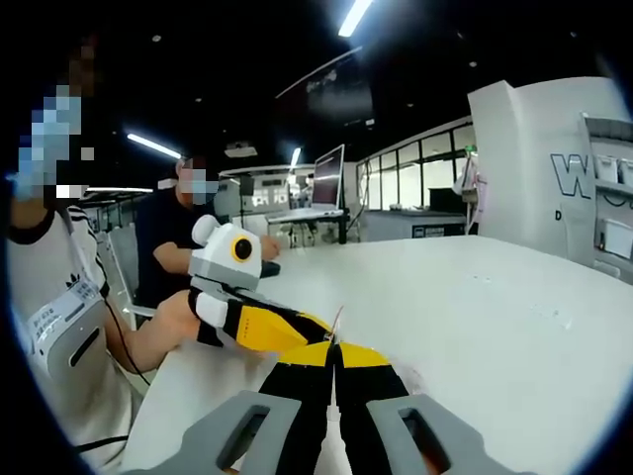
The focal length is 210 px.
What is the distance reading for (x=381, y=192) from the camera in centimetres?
564.1

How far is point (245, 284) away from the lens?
0.212 meters

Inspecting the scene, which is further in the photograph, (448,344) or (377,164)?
(377,164)

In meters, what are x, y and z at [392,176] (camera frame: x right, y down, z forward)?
(1.670, -1.861, 5.135)

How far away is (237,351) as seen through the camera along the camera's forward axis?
0.219m

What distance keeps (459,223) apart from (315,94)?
2.565m

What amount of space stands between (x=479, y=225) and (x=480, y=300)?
3294 mm

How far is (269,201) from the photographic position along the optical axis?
15.690ft

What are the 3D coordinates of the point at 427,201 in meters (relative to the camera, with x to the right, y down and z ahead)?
(2.189, -1.015, 4.202)

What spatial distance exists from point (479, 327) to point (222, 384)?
347mm

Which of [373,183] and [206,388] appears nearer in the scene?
[206,388]

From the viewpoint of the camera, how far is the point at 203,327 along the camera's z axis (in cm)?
18.8

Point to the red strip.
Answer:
(337, 316)

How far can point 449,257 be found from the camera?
0.597 meters

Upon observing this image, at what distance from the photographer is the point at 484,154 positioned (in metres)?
2.446

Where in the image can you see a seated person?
[163,237]

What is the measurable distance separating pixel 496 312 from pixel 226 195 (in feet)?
18.636

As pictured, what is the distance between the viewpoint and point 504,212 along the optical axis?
2.288 meters

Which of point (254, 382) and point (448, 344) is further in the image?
point (448, 344)
